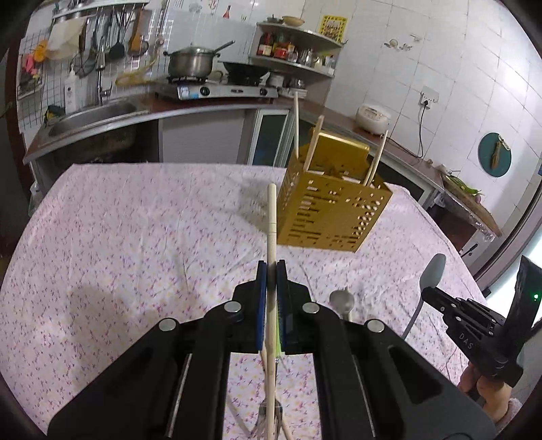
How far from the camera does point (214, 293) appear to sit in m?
0.235

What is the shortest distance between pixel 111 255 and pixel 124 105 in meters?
0.947

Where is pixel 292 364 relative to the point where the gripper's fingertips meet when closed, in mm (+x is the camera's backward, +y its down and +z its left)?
(-59, 131, -25)

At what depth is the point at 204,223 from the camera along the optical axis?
314mm

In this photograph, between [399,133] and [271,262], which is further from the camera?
[399,133]

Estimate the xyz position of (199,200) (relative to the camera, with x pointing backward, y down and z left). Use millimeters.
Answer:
(-351, -27, 124)

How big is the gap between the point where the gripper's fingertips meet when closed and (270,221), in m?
0.033

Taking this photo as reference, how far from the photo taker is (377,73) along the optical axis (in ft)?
4.105

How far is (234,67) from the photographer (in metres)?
1.057

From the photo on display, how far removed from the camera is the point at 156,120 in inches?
28.35

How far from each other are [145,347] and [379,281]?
352 mm

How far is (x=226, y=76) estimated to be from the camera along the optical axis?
1.128 m

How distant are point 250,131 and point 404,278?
1.153 m

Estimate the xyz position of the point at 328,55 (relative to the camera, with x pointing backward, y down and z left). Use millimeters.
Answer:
(-1384, -1412, -509)

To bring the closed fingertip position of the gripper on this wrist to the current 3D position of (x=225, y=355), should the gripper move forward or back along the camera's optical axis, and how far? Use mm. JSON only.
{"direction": "back", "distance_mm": 76}

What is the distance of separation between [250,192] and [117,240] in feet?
0.836

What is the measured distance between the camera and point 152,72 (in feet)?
3.076

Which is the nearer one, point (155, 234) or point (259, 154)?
point (155, 234)

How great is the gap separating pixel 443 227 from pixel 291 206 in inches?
56.97

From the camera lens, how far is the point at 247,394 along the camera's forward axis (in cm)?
15.3

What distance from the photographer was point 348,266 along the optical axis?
32.1cm

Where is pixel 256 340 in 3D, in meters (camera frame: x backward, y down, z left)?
(-0.066, 0.045, 0.005)

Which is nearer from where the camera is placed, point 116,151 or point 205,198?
point 205,198

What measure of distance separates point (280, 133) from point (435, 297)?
1425mm

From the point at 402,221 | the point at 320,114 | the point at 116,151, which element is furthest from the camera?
the point at 320,114

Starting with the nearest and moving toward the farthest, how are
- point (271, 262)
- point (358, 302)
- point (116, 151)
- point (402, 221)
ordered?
point (271, 262) → point (358, 302) → point (402, 221) → point (116, 151)

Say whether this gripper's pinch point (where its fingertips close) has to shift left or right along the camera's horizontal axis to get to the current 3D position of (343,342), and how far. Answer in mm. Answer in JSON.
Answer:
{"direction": "right", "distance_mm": 24}
